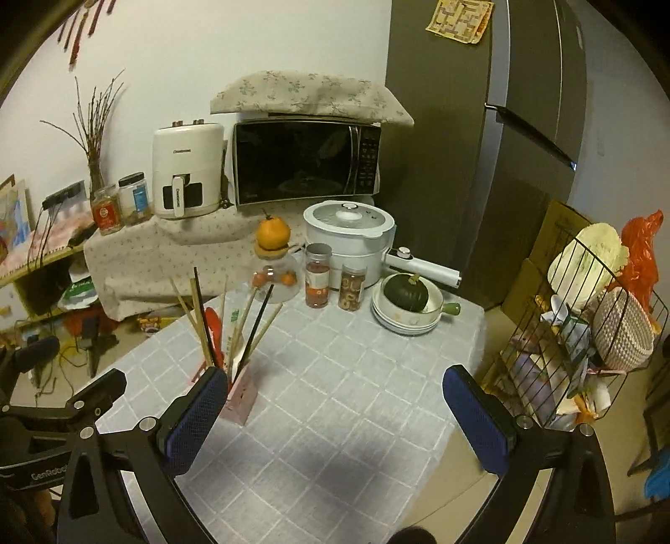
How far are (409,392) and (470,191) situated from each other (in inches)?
23.51

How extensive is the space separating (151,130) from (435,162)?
3.384 ft

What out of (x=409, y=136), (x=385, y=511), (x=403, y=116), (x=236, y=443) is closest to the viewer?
(x=385, y=511)

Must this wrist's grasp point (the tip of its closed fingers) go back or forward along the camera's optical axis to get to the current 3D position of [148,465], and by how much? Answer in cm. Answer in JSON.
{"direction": "back", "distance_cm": 8.4}

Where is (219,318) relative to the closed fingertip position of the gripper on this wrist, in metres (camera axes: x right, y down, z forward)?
(-0.172, -0.001, 0.218)

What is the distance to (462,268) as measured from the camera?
0.764 metres

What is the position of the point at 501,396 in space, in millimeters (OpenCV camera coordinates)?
(454, 281, 563)

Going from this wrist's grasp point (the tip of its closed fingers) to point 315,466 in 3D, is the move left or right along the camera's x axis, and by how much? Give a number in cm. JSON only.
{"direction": "left", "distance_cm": 3.3}

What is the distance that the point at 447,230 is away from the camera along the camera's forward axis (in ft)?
2.587

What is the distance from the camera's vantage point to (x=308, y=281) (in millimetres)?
583

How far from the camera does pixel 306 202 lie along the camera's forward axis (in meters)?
0.792

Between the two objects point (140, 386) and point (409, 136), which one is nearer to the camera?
point (140, 386)

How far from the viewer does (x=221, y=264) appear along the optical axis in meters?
0.782

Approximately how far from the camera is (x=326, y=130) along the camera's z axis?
63.3 centimetres

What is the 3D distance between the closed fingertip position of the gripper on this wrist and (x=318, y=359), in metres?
0.387

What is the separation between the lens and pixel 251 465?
318mm

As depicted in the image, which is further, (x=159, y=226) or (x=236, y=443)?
(x=159, y=226)

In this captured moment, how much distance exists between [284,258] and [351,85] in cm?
53.7

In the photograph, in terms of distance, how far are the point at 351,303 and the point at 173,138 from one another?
67.6 centimetres

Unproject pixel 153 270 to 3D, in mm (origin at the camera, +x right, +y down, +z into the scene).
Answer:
(-590, -75, 680)

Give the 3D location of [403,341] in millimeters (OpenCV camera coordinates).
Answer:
(150, 105, 555)

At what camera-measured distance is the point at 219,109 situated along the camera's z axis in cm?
43.7

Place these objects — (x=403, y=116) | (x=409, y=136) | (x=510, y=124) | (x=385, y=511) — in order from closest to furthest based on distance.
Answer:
1. (x=385, y=511)
2. (x=510, y=124)
3. (x=403, y=116)
4. (x=409, y=136)

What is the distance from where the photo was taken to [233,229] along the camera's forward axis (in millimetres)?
738

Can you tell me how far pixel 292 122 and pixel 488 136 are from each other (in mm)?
548

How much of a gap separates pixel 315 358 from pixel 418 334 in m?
0.238

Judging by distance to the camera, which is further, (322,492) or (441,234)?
(441,234)
